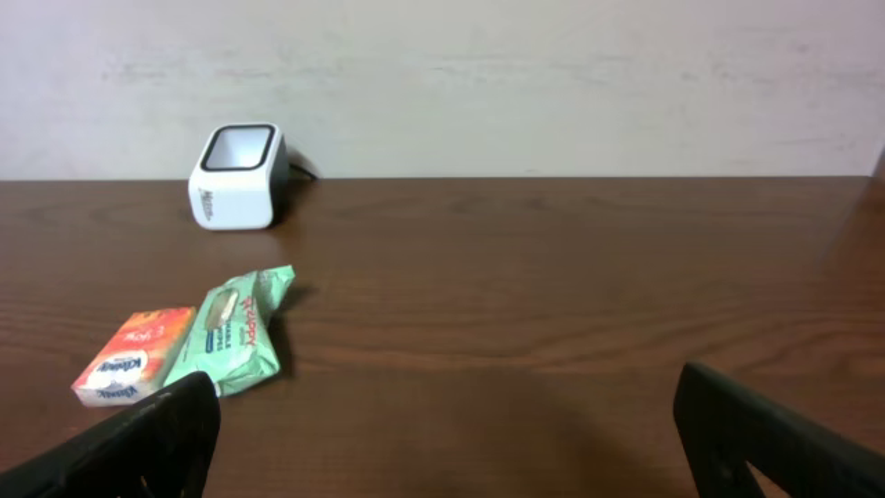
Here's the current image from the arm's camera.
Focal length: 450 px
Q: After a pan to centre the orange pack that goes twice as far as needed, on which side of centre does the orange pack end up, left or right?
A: right
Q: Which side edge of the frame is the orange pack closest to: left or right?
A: left
